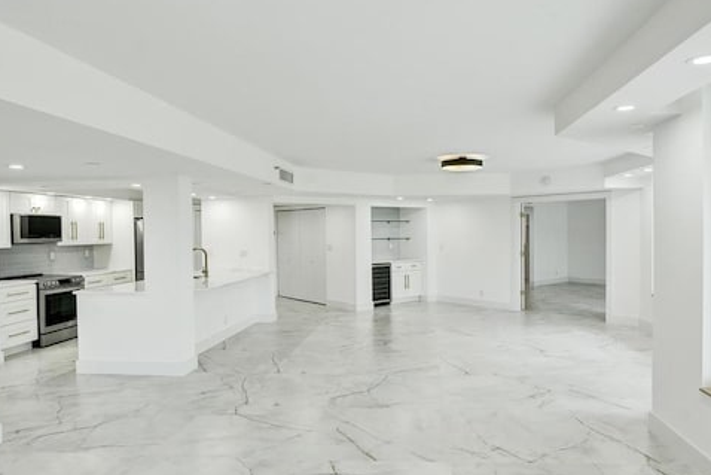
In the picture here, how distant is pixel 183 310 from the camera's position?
16.9 feet

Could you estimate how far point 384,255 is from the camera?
10093mm

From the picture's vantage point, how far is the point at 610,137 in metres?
3.65

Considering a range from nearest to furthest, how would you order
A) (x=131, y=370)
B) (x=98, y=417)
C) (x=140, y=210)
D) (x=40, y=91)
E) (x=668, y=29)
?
(x=668, y=29) < (x=40, y=91) < (x=98, y=417) < (x=131, y=370) < (x=140, y=210)

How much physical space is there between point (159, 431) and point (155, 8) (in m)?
3.03

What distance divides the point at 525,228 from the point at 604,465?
629 centimetres

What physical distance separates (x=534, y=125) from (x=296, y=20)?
2.87 m

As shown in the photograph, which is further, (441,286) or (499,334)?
(441,286)

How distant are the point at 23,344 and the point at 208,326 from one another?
2332mm

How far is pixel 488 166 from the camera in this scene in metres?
6.94

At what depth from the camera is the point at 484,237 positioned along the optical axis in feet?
29.6

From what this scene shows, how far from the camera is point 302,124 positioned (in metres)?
4.27

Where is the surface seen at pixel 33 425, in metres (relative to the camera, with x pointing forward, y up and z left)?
(3.96, -1.48, 2.53)

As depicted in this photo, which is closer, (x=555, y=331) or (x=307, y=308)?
(x=555, y=331)

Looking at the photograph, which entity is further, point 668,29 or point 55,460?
point 55,460

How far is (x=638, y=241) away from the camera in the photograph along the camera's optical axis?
6.93m

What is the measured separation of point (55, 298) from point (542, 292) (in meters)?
9.24

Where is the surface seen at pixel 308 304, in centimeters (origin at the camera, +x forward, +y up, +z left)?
(968, -135, 92)

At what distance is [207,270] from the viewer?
25.1 ft

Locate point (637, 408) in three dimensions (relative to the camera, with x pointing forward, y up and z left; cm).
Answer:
(381, -143, -237)

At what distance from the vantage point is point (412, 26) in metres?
2.21

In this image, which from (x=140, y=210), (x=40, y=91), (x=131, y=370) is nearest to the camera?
(x=40, y=91)

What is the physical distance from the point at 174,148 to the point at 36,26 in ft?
4.79
